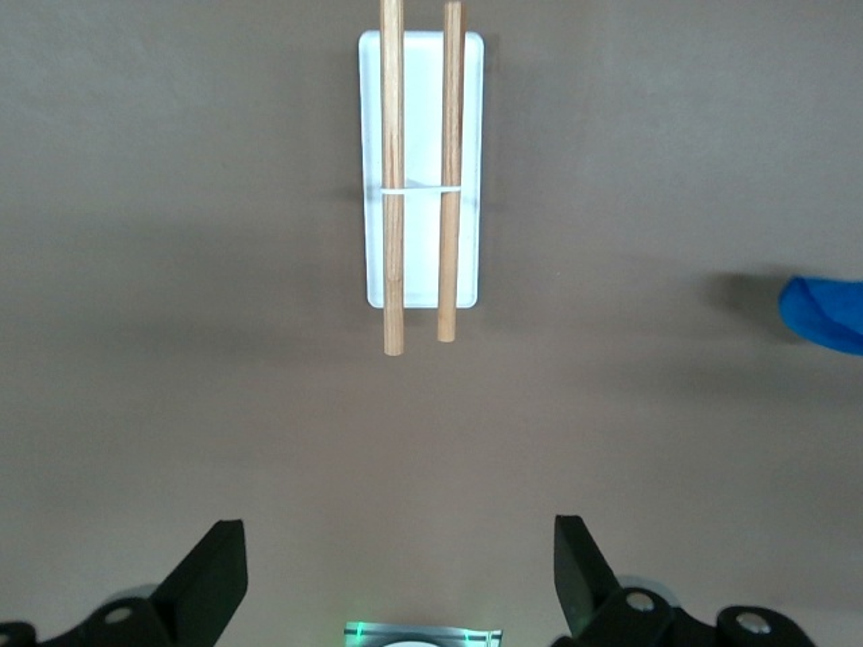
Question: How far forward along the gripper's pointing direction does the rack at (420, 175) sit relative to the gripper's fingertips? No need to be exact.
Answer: about 31 centimetres

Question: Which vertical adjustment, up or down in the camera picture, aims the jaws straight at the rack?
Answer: up

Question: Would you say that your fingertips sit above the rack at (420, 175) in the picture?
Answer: no

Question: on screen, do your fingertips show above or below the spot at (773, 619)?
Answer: above

